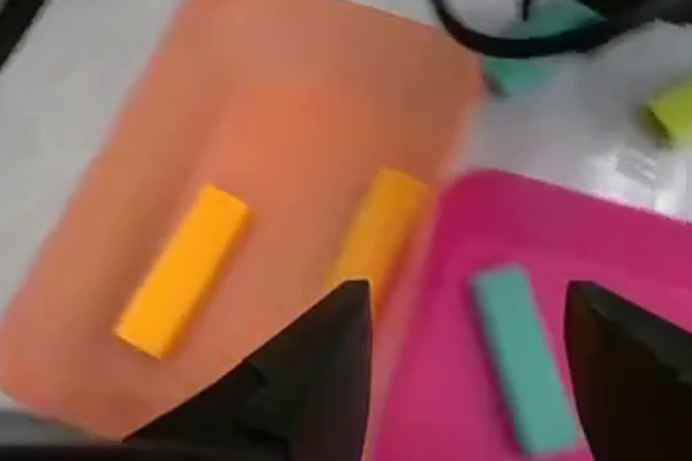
- After releasing the yellow-orange block seen at [179, 281], which way in the camera image should the wrist move to get to the teal block seen at [532, 387], left or right?
- Right.
- Which way could the yellow-orange block seen at [179, 281] slide in the image and risk hitting the teal block seen at [532, 387], left or right?
- Right.
- If you slide a sheet of paper up over the printed photo from its bottom edge, which of the yellow-orange block seen at [179, 281] or the teal block seen at [532, 387] gets hidden first?
- The teal block.
- Which of the teal block seen at [532, 387] or the yellow-orange block seen at [179, 281] would a wiper moving downward from the image's top border reach sooner?
- The yellow-orange block.
